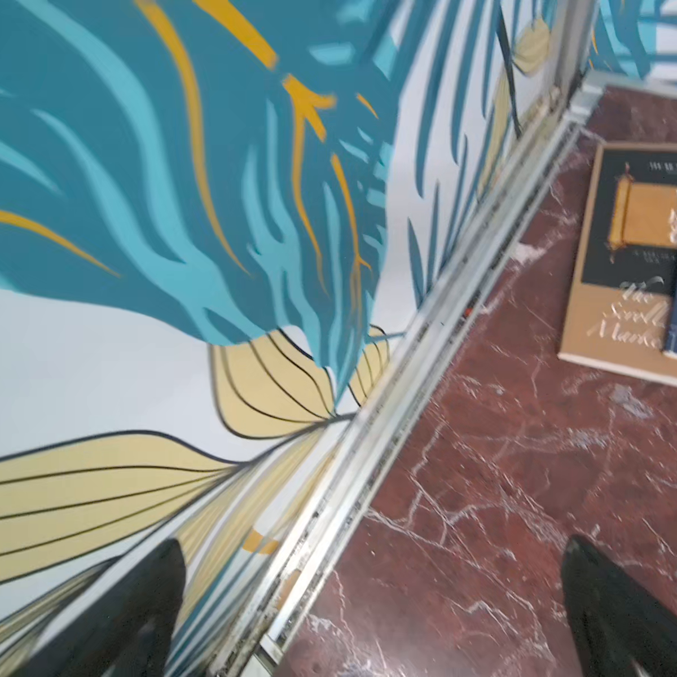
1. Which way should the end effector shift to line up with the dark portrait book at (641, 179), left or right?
right
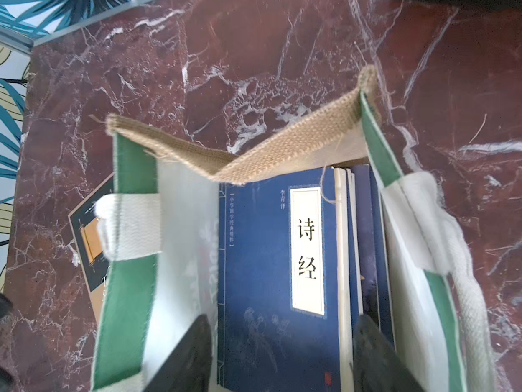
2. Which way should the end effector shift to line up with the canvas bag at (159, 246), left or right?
left
